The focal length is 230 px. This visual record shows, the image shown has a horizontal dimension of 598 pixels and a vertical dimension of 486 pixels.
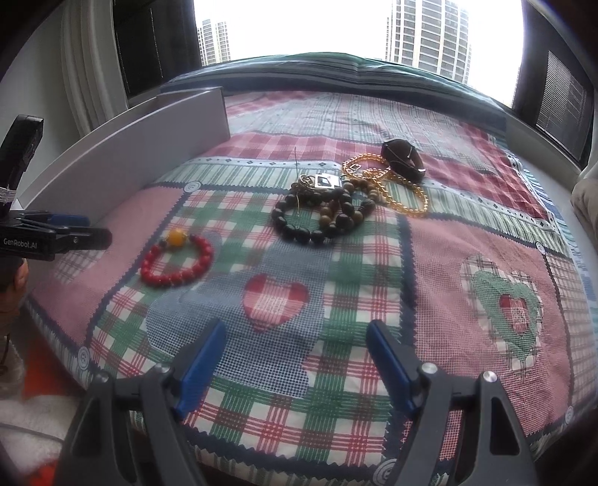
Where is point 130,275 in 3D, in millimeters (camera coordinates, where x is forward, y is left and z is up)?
(179, 156, -16)

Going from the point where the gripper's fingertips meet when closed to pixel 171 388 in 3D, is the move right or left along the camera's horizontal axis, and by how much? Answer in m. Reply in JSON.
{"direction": "left", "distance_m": 0.044}

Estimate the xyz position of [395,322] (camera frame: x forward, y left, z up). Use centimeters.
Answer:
(14.5, -7.0, -4.4)

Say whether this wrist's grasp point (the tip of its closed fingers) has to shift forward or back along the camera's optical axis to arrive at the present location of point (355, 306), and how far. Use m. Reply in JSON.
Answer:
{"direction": "forward", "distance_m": 0.027}

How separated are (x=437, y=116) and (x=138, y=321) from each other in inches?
28.99

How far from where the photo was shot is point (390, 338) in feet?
0.300

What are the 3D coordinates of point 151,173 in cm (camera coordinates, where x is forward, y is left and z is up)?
(27.5, 21.3, 12.6)

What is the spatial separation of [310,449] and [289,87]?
2.475 ft

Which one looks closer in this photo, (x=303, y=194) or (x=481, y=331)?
(x=481, y=331)

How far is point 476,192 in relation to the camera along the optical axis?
245 millimetres

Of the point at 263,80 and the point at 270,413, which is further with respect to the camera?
the point at 263,80

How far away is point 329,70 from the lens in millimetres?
482

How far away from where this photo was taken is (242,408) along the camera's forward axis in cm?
11.2

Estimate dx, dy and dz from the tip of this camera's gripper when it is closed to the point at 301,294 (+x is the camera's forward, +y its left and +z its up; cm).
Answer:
(3.6, -0.3, 1.1)

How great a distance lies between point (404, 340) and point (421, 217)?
137 millimetres

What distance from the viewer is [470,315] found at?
0.456ft

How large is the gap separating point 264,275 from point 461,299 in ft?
0.529

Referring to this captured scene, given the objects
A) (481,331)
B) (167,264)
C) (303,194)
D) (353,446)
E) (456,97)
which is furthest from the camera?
(456,97)

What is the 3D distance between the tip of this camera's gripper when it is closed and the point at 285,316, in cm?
2.3

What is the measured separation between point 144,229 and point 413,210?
297mm

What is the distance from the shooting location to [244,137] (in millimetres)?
339

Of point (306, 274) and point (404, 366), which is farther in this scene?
point (306, 274)

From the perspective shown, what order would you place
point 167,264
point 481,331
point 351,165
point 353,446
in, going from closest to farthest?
point 353,446
point 481,331
point 167,264
point 351,165

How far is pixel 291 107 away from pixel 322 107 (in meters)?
0.072

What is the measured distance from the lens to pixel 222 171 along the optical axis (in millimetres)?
280

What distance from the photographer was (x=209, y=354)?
8.8cm

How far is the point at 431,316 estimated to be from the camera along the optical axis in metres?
0.144
